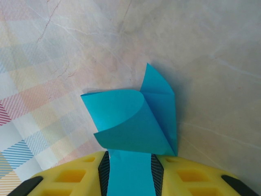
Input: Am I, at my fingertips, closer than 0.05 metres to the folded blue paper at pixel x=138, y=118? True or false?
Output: True.
